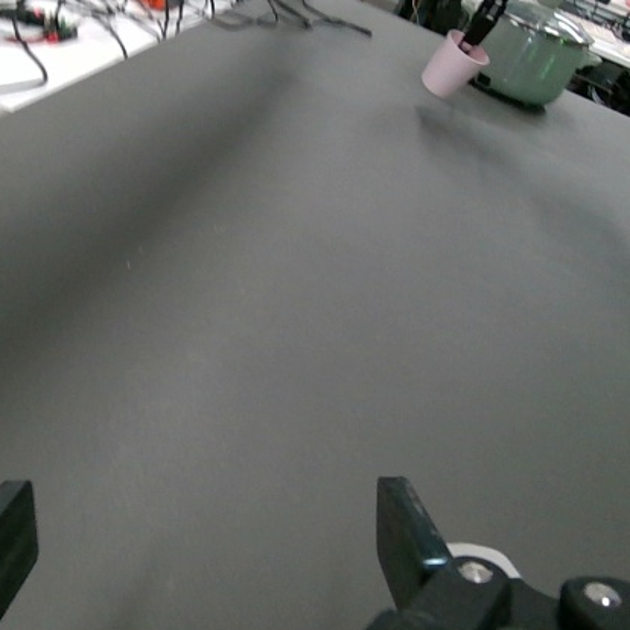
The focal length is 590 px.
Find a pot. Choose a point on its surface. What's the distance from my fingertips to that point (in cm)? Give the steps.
Where the fingertips would meet: pixel (208, 517), depth ~ 16.4 cm
Pot: pixel (536, 47), depth ~ 111.9 cm
Forward = object depth - fingertip depth = 111.9 - 16.4 = 95.5 cm
Right of the fingertips ~ 56.7 cm
Down from the fingertips ~ -53.4 cm
Total distance = sqrt(forward**2 + right**2 + down**2) = sqrt(95.5**2 + 56.7**2 + (-53.4)**2) = 123.2 cm
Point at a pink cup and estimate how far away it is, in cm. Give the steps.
Position in the image: (451, 66)
Edge pixels: (433, 93), (464, 52)
Apparent size = sqrt((464 - 433)**2 + (93 - 52)**2) = 51 px
True size ~ 9.1 cm
Depth = focal length * true size / apparent size = 590 * 9.1 / 51 = 105.3 cm
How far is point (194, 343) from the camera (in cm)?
43.1
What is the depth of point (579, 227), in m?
0.814
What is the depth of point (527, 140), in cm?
103.9
